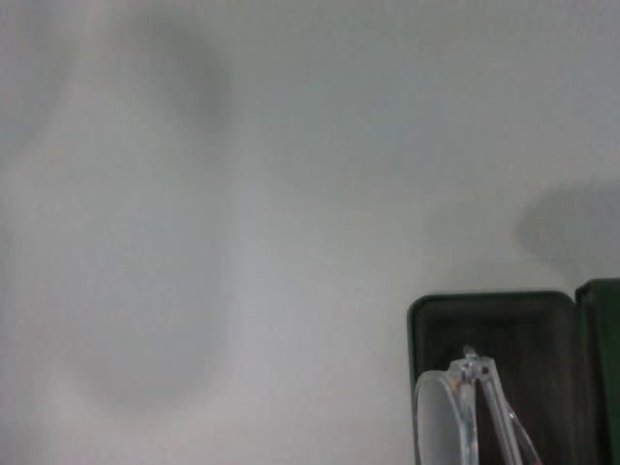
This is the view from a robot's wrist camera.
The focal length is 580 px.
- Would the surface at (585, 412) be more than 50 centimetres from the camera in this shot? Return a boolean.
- false
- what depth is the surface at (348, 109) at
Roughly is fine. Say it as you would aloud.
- twenty-five centimetres
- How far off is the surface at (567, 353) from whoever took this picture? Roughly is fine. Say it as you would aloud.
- twenty-two centimetres
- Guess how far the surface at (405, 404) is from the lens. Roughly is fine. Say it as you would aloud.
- twenty-three centimetres
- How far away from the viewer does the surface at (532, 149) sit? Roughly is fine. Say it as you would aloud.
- twenty-four centimetres
